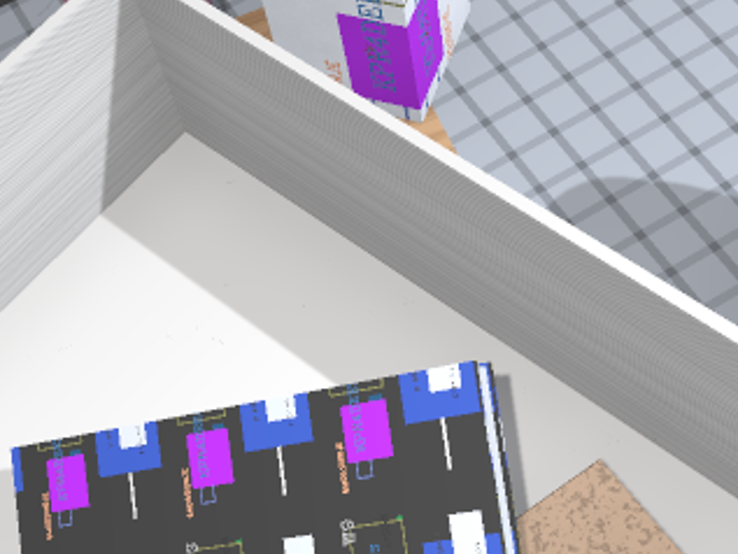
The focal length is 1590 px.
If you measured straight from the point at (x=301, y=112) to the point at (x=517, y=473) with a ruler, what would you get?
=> 16.9 cm
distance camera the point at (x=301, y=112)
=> 63.8 cm
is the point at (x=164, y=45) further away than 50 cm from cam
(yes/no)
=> yes
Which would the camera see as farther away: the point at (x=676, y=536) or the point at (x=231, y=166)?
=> the point at (x=231, y=166)
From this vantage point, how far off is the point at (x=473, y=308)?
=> 66.7 cm
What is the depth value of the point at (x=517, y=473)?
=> 64.2 cm
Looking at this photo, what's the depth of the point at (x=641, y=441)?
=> 64.2 cm
